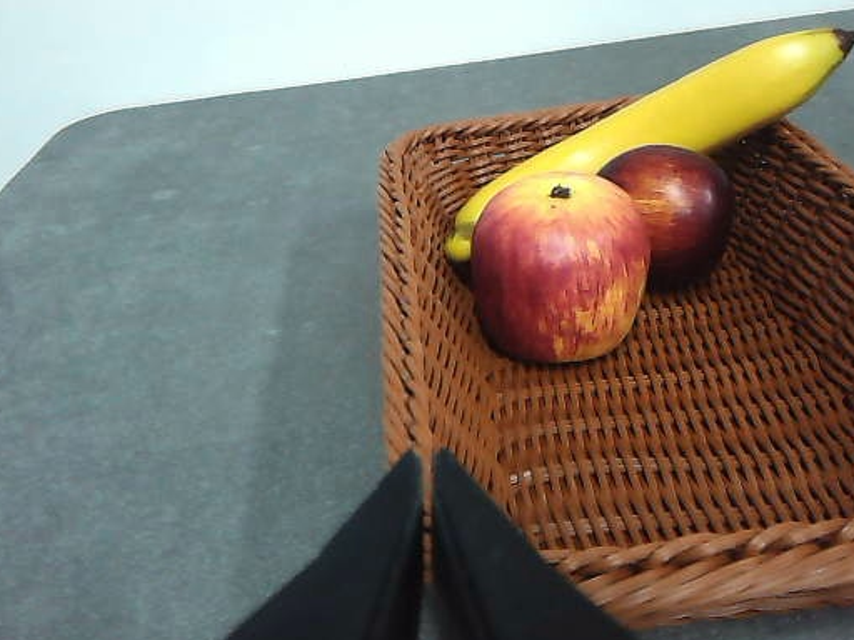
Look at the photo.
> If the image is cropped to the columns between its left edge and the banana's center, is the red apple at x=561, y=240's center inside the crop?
yes
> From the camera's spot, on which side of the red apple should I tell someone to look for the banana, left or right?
right
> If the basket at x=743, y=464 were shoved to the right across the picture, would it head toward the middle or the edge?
the edge
